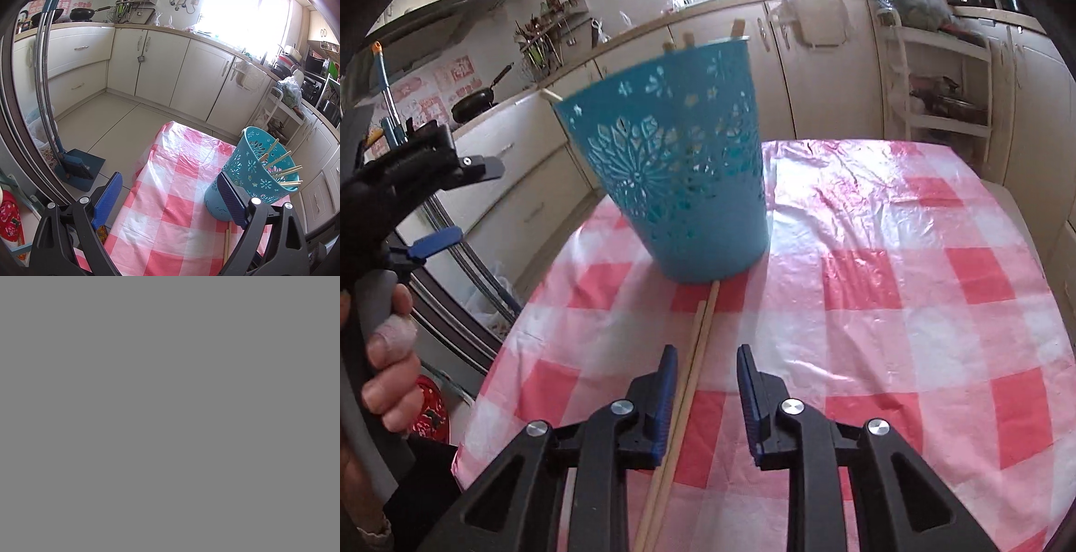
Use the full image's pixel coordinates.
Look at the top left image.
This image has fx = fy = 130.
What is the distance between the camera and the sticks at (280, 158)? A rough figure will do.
17 cm.
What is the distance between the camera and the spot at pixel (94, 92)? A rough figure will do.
112 cm.
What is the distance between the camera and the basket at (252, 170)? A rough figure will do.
13 cm.
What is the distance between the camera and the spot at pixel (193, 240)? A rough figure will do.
17 cm.
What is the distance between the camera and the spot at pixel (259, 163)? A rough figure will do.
12 cm.
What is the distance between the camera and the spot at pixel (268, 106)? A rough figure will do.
80 cm.
